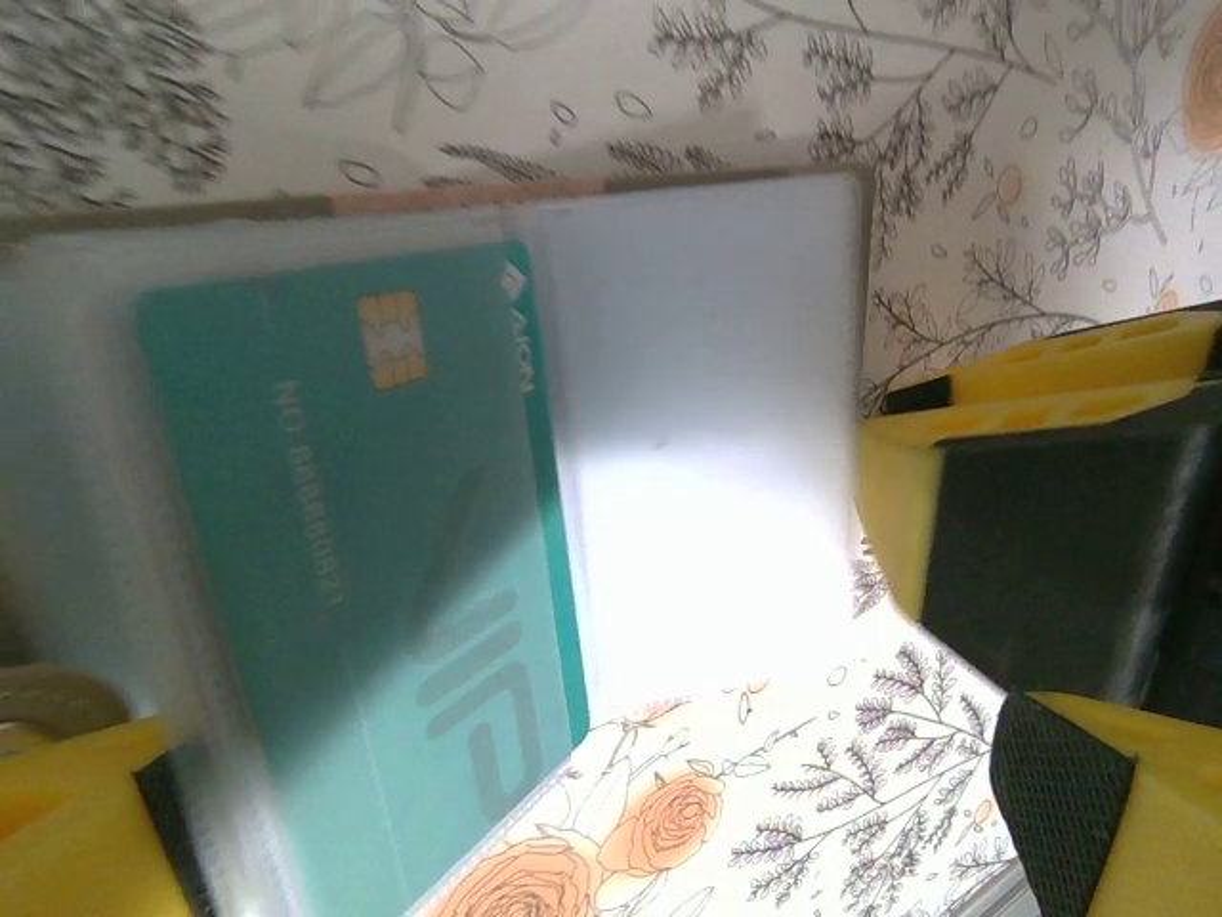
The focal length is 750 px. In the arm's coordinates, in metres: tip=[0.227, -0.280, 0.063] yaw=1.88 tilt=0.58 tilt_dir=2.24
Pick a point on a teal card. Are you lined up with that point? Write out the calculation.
Teal card: pixel (354, 409)
Where the gripper would land: (487, 592)
Error right in the picture: about -0.026 m
Error up in the picture: about 0.042 m
Picture right, in the arm's axes = (cos(yaw), sin(yaw)) = (cos(1.88), sin(1.88)) = (-0.304, 0.953)
Picture up, in the arm's axes = (-sin(yaw), cos(yaw)) = (-0.953, -0.304)
Move = error right * picture right + error up * picture up = -0.026 * (-0.304, 0.953) + 0.042 * (-0.953, -0.304) = (-0.032, -0.038) m
Goal = tip + move = (0.227, -0.280) + (-0.032, -0.038) = (0.195, -0.318) m
Length of the move = sqrt((-0.032)^2 + (-0.038)^2) = 0.050 m
Lined up (within 0.02 m)? 0.050 >= 0.02, so no
